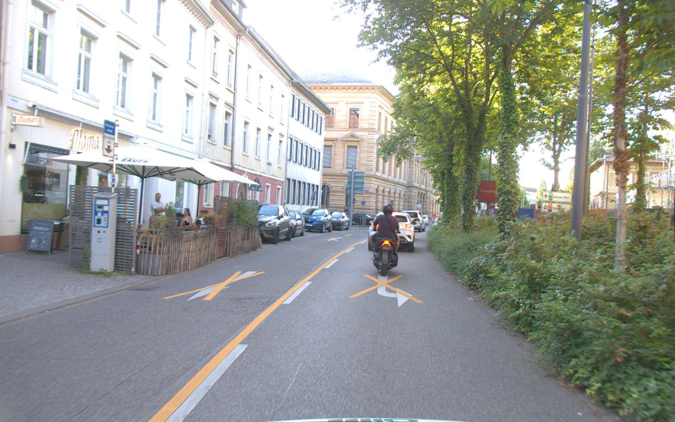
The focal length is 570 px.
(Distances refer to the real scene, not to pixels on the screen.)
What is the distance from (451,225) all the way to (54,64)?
48.2 ft

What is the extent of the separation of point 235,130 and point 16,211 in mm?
19602

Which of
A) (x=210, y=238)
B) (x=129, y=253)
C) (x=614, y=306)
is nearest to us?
(x=614, y=306)

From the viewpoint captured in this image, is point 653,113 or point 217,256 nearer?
point 217,256

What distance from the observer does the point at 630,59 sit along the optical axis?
7206 millimetres

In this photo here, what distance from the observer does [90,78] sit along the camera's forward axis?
17974 millimetres

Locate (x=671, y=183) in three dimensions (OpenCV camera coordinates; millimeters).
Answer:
(21166, -1456, 36542)

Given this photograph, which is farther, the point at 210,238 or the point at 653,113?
the point at 653,113

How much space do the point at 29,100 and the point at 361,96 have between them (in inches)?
2306

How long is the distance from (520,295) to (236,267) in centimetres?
949

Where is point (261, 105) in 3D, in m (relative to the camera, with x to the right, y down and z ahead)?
(-5.59, -6.61, 38.67)

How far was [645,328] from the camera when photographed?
4908 millimetres

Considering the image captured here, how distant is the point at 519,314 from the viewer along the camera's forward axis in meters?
7.58

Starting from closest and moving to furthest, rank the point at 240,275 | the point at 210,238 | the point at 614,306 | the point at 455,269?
the point at 614,306 → the point at 240,275 → the point at 455,269 → the point at 210,238

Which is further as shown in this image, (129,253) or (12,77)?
(12,77)

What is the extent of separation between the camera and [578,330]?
5.68m

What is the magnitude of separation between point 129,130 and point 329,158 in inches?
2064

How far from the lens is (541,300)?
691 cm

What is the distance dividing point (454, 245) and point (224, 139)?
19.9 metres

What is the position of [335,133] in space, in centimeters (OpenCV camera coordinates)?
(-101, -895, 7206)

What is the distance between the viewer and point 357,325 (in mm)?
7575

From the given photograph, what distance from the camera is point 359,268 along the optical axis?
610 inches

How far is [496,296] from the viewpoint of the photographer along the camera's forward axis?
30.2 ft
